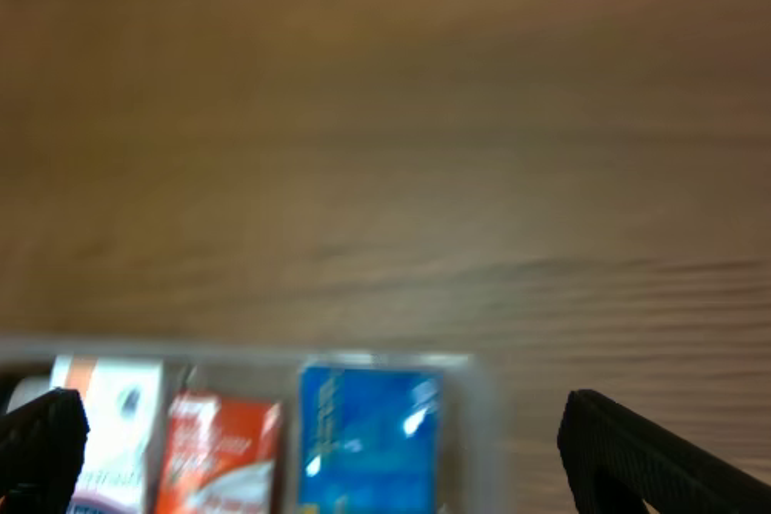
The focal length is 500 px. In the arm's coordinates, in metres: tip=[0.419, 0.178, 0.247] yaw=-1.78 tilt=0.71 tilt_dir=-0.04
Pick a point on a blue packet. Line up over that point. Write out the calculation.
Blue packet: at (370, 407)
Spot straight below the gripper: (367, 388)
Error right in the image ≈ 0.001 m
Error up in the image ≈ -0.010 m
Image right, in the arm's axes = (cos(yaw), sin(yaw)) = (cos(-1.78), sin(-1.78)) = (-0.208, -0.978)
Image up, in the arm's axes = (-sin(yaw), cos(yaw)) = (0.978, -0.208)
Move = error right × image right + error up × image up = 0.001 × (-0.208, -0.978) + (-0.010) × (0.978, -0.208) = (-0.010, 0.001) m
Target = tip + move = (0.419, 0.178) + (-0.010, 0.001) = (0.409, 0.179) m
Distance to move = √((-0.010)² + 0.001²) = 0.010 m
Lined up before the move (within 0.02 m)? 0.010 < 0.02, so yes
